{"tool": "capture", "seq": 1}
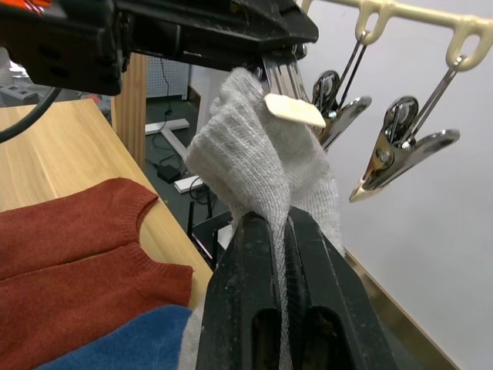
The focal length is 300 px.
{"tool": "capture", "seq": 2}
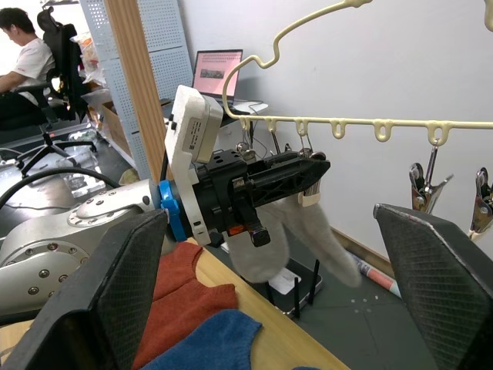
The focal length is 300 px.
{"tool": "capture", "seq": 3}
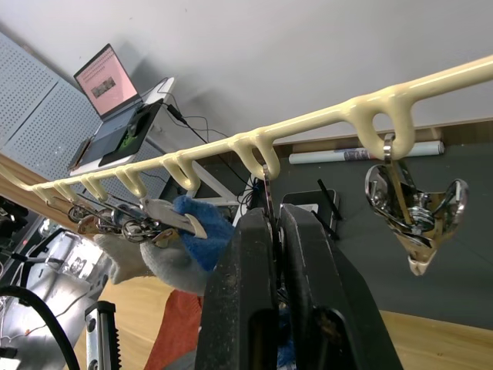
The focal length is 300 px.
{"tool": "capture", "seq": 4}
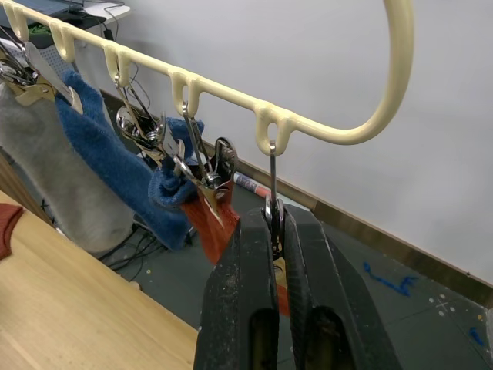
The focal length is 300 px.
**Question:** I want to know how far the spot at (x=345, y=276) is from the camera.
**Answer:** Estimated at 0.067 metres.

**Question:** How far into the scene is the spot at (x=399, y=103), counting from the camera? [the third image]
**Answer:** 0.083 metres or so.

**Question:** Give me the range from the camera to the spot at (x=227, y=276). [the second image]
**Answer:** About 0.448 metres.

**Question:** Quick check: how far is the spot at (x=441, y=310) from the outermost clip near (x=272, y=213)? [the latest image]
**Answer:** I get 1.263 metres.

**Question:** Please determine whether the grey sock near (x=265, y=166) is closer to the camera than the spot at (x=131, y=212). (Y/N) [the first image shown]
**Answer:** Y

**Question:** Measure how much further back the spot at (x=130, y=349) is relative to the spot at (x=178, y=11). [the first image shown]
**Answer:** The spot at (x=130, y=349) is farther by 0.142 metres.

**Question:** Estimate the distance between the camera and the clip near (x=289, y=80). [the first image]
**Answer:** Somewhere near 0.115 metres.

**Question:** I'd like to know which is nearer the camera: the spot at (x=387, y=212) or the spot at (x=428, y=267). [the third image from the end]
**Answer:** It looks like the spot at (x=428, y=267) is nearer.

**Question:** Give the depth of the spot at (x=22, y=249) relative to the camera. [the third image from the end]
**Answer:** About 0.189 metres.

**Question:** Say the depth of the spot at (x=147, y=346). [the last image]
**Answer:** Maybe 0.288 metres.

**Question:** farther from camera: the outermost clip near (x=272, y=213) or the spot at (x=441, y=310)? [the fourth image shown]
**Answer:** The farther one is the spot at (x=441, y=310).

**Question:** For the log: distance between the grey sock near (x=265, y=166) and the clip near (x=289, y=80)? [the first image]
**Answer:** Looks like 0.044 metres.

